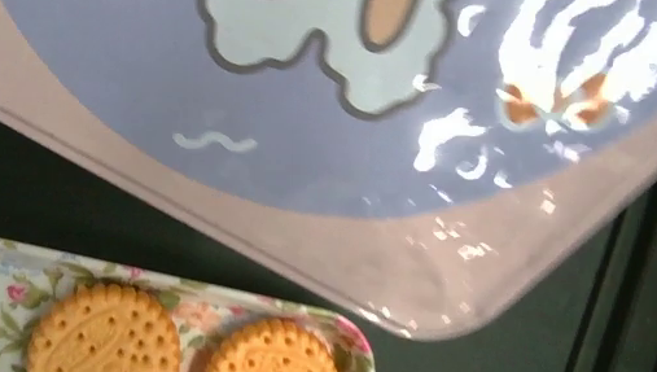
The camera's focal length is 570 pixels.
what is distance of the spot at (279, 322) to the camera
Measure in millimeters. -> Looks like 197 mm.
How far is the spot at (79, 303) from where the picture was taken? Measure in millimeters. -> It's roughly 171 mm from the lens.
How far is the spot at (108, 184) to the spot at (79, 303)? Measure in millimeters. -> They're about 39 mm apart.
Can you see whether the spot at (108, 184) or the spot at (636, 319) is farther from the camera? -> The more distant is the spot at (636, 319).
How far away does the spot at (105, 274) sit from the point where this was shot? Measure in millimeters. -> It's about 175 mm away.
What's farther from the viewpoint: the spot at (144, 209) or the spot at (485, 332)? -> The spot at (485, 332), it's more distant.
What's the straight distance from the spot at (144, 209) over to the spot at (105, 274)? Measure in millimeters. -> Looks like 25 mm.
